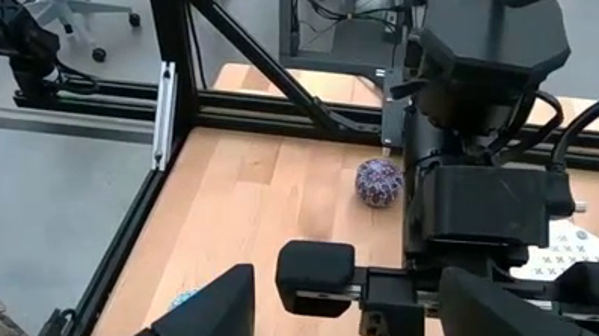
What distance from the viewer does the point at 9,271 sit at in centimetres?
157.5

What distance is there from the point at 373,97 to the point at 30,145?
5.665 feet

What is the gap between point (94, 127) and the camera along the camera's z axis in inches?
83.97

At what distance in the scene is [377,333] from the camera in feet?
0.828

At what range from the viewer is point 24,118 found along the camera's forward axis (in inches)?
85.57

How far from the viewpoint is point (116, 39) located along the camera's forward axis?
2.643m

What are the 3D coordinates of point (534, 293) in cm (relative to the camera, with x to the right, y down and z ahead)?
(12.1, 6.4, 24.5)

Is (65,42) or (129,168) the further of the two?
(65,42)

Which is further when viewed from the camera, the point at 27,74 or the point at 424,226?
the point at 27,74

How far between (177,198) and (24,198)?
1.451m

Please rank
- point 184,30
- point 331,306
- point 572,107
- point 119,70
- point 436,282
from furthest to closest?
point 119,70
point 572,107
point 184,30
point 331,306
point 436,282

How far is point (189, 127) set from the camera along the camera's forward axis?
0.760 metres

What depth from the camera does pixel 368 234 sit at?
612 mm

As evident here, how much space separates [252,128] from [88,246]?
3.799ft

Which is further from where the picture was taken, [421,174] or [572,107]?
[572,107]

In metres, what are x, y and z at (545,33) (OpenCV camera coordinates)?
(0.111, -0.061, 0.224)

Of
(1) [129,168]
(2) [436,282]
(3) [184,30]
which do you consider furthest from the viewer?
(1) [129,168]

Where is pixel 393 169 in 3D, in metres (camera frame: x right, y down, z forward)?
(0.123, 0.003, 0.645)

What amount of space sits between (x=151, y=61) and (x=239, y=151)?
6.418 ft

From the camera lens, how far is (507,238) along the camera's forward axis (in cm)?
20.8

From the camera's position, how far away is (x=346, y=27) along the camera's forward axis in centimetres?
258.7

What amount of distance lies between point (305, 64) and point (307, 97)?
1647 mm

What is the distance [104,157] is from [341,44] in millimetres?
1234
